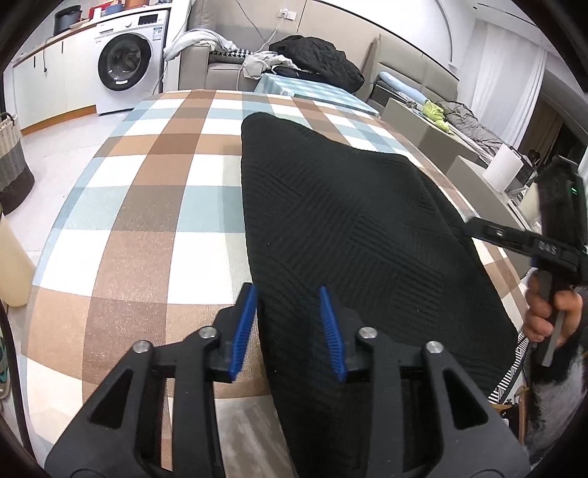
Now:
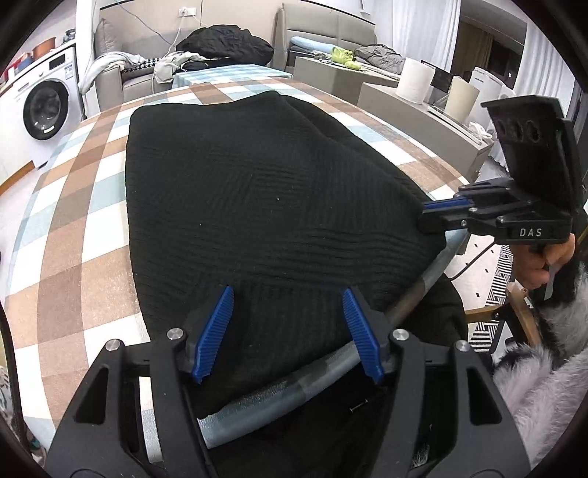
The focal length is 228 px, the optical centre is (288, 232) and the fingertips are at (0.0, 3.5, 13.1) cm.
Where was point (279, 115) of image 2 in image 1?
[407, 185]
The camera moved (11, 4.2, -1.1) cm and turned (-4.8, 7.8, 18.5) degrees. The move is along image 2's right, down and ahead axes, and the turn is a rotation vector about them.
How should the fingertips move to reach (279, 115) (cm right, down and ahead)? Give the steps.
In image 1: (407, 185)
Lens distortion: too large to triangulate
Estimated depth ≈ 28.3 cm
Right of the camera ≈ -1.3 cm
Down from the camera ≈ -16.1 cm
Offset = (right, down, depth) - fingertips = (-1.3, -16.1, 28.3) - (0.0, 3.5, 13.1) = (-1.3, -19.6, 15.2) cm
Between the fingers? no
